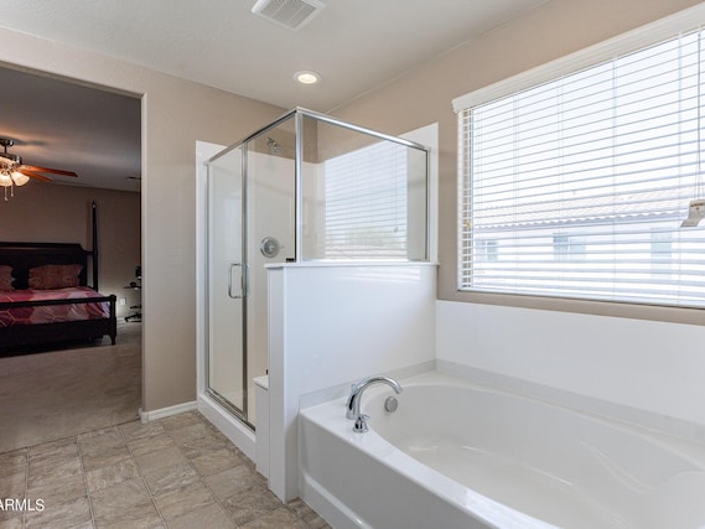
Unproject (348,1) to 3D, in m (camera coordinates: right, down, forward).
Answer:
(-0.02, -1.34, 1.93)

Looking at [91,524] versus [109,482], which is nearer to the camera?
[91,524]

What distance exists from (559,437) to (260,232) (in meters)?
2.05

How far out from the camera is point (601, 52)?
1726 millimetres

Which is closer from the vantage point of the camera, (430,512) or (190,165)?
(430,512)

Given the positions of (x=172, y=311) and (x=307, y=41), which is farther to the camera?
(x=172, y=311)

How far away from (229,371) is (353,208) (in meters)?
1.44

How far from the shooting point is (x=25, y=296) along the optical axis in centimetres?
481

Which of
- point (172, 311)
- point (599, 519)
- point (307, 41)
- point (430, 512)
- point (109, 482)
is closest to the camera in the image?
point (430, 512)

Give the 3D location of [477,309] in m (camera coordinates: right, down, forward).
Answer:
(0.73, 0.26, 2.22)

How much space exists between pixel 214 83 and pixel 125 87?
1.96ft

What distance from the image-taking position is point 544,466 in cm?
176

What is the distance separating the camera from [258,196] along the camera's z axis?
262 cm

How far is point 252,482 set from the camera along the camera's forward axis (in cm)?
193

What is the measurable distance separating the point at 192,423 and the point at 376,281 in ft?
5.45

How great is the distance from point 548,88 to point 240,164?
1.92 m

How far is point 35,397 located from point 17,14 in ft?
9.09

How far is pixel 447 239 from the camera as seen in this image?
2388mm

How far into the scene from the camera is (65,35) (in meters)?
2.20

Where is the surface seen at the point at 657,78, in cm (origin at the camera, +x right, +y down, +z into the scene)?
(129, -79, 161)

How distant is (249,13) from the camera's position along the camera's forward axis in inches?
78.9

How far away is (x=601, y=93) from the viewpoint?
1.76m

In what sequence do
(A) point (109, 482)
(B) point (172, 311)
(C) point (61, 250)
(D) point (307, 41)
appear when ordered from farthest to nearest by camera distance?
1. (C) point (61, 250)
2. (B) point (172, 311)
3. (D) point (307, 41)
4. (A) point (109, 482)
